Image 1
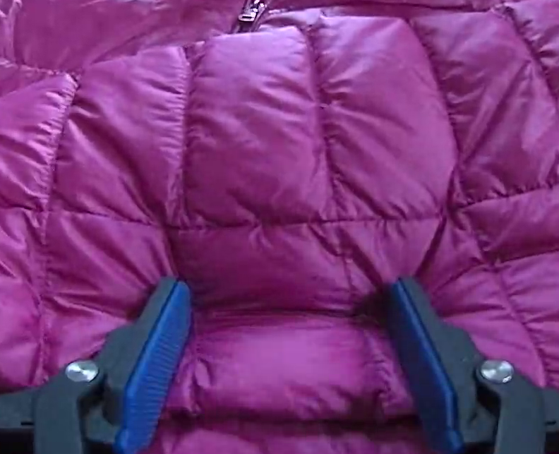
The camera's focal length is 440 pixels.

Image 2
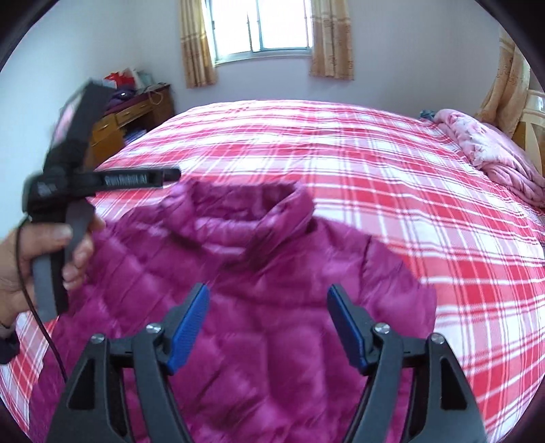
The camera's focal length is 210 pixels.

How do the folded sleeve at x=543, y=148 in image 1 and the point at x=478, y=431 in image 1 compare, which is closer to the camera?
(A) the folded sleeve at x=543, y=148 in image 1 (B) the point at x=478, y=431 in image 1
B

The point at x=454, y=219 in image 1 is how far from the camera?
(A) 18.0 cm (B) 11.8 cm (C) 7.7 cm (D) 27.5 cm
B

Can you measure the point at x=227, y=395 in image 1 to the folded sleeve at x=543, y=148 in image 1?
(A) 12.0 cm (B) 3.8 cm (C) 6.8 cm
A

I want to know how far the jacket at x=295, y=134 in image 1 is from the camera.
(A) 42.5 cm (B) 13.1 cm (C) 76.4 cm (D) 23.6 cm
B

